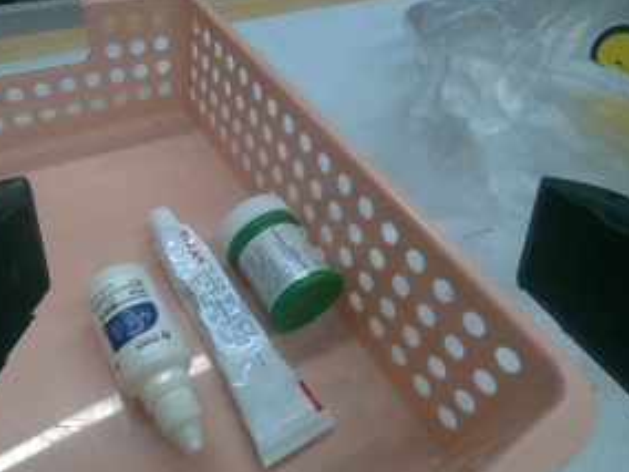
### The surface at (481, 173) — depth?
About 33.3cm.

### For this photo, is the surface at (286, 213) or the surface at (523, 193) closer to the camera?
Closer: the surface at (286, 213)

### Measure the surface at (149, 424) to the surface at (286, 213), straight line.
Around 11.0cm, point to point.

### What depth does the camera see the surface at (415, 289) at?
18.9cm.

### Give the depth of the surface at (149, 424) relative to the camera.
Approximately 19.0cm.

